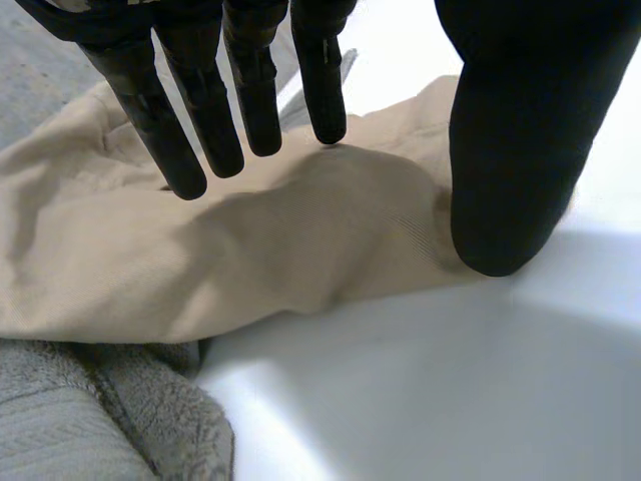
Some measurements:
**Question:** farther from camera: point x=47, y=133 than point x=51, y=324? Return a boolean.
**Answer:** true

**Question:** Estimate the distance between the camera and point x=109, y=152. (in inches)
**Answer:** 11.3 inches

**Question:** Give the 3D distance separating point x=290, y=112 and point x=109, y=152. (in inches)
**Answer:** 6.1 inches

**Question:** When you look at this photo, can you tell me which of the two, point x=177, y=264 or point x=46, y=51, is positioned farther away from the camera that took it?
**Answer:** point x=46, y=51

**Question:** Is it point x=108, y=298 or point x=290, y=112 that's closer to the camera?
**Answer:** point x=108, y=298

**Question:** How far from point x=47, y=133 is point x=51, y=324 in inches?
**Answer:** 6.0 inches

**Question:** How distant is point x=108, y=298 from point x=177, y=264 in inches?
**Answer:** 1.1 inches

